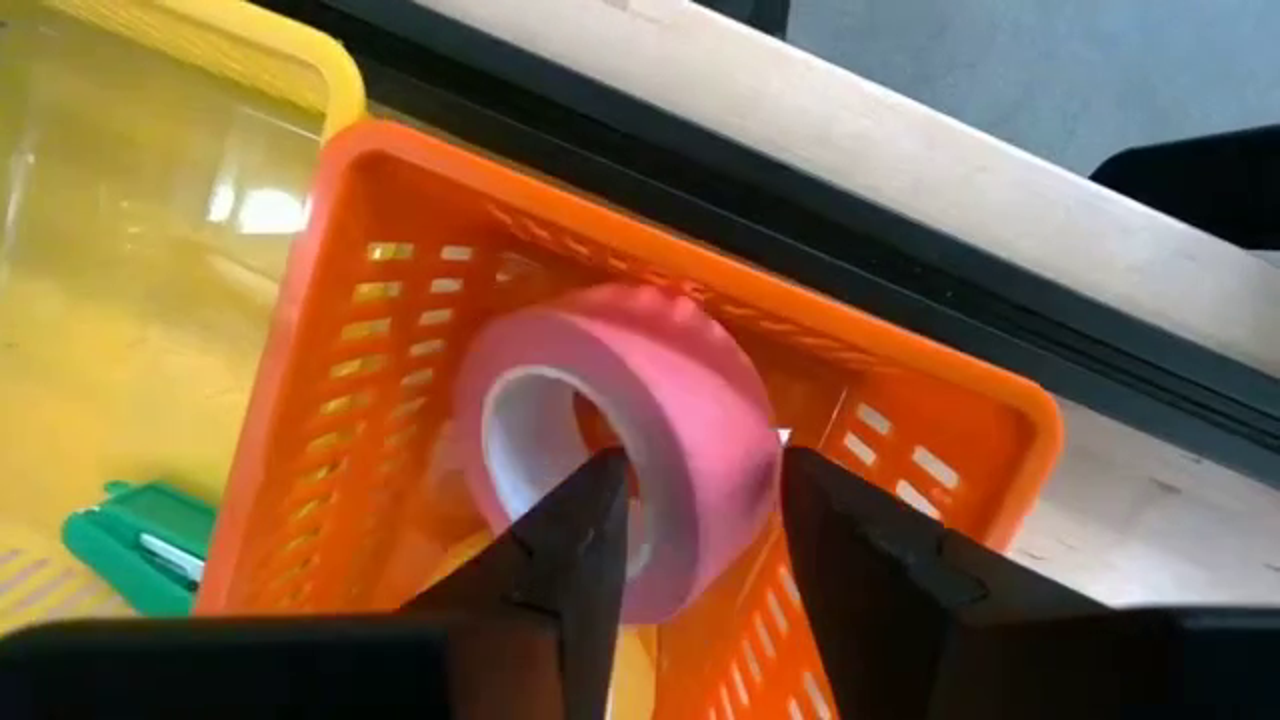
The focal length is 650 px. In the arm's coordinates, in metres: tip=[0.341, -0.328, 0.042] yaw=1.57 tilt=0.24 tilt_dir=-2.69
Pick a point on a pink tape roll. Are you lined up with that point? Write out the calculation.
Pink tape roll: at (631, 445)
Going straight down, the gripper lands at: (716, 471)
Error right in the image: about -0.014 m
Error up in the image: about 0.005 m
Image right, in the arm's axes = (cos(yaw), sin(yaw)) = (cos(1.57), sin(1.57)) = (0.001, 1.000)
Image up, in the arm's axes = (-sin(yaw), cos(yaw)) = (-1.000, 0.001)
Move = error right * image right + error up * image up = -0.014 * (0.001, 1.000) + 0.005 * (-1.000, 0.001) = (-0.005, -0.014) m
Goal = tip + move = (0.341, -0.328) + (-0.005, -0.014) = (0.336, -0.342) m
Distance to move = sqrt((-0.005)^2 + (-0.014)^2) = 0.015 m
Lined up (within 0.02 m)? 0.015 < 0.02, so yes
